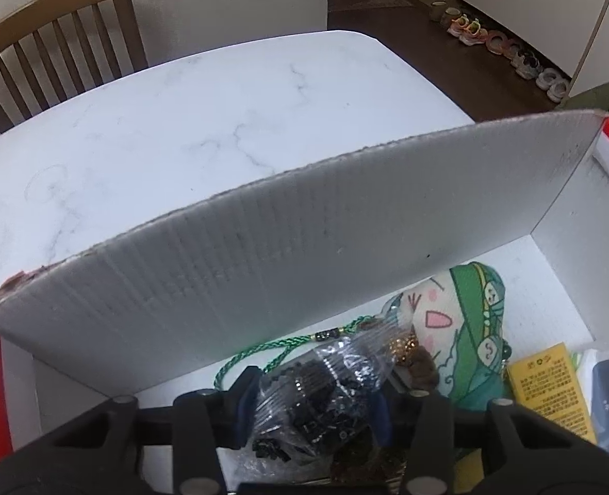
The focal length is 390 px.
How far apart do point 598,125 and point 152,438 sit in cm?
22.4

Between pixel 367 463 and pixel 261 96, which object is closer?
pixel 367 463

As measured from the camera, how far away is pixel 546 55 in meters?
1.467

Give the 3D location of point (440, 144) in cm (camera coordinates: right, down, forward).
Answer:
(4.6, -3.6, 12.3)

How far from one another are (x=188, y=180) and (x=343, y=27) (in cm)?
203.5

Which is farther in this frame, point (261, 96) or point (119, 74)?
point (119, 74)

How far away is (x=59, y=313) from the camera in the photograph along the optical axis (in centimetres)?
10.6

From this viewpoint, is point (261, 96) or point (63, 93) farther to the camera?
point (63, 93)

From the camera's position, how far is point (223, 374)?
184mm

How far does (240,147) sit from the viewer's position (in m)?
0.275

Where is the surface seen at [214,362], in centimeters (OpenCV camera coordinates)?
(-4.7, 5.8, 18.8)

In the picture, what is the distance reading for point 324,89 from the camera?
31.3 centimetres

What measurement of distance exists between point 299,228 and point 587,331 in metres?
0.196

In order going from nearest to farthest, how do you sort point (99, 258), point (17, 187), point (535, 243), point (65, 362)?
point (99, 258), point (65, 362), point (535, 243), point (17, 187)

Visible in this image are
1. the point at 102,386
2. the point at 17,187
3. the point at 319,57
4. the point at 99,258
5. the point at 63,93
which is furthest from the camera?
the point at 63,93

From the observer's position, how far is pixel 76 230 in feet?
0.792

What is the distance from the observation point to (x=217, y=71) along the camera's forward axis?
1.099 feet

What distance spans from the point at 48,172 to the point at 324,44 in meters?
0.290

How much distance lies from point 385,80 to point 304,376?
285mm

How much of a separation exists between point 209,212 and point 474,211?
0.124 m

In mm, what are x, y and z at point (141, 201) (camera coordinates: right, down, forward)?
(-114, -34, 251)

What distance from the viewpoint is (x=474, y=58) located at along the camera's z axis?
1.741 m

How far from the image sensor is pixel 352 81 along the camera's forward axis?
12.57 inches
